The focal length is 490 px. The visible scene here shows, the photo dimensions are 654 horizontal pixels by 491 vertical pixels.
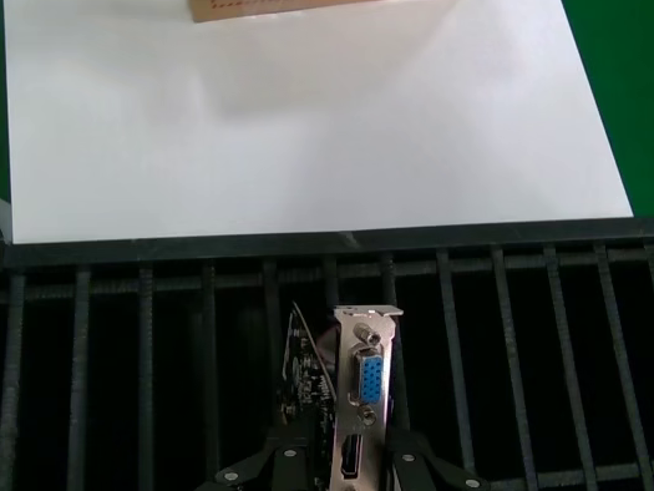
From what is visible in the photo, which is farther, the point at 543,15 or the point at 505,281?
the point at 543,15

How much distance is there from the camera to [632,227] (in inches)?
13.23

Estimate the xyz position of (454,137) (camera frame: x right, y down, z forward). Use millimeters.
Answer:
(130, -111, 502)

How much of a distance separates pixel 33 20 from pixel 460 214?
1.536 ft

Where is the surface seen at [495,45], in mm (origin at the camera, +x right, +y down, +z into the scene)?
(184, -219, 533)

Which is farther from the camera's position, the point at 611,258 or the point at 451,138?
the point at 451,138

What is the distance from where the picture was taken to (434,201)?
19.05 inches

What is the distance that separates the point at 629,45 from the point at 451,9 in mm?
460

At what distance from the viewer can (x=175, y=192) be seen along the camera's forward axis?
1.489 ft

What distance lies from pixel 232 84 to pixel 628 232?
1.216ft

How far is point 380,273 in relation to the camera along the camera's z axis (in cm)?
32.3

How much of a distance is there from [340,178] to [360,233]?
0.577 ft

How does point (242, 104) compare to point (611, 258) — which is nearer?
point (611, 258)

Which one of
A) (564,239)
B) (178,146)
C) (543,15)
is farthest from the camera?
(543,15)

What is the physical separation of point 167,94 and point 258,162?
114 millimetres

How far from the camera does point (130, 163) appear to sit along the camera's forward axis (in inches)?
17.90

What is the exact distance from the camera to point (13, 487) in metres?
0.26

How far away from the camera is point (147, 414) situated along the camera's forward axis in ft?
0.93

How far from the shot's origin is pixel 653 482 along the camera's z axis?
0.31 meters

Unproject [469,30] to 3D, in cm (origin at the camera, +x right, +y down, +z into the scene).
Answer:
(15.6, -23.6, 53.4)

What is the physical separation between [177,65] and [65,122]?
4.76 inches

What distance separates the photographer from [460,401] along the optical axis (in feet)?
1.03

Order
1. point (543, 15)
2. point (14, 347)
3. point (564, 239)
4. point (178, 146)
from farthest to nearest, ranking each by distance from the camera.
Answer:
point (543, 15)
point (178, 146)
point (564, 239)
point (14, 347)
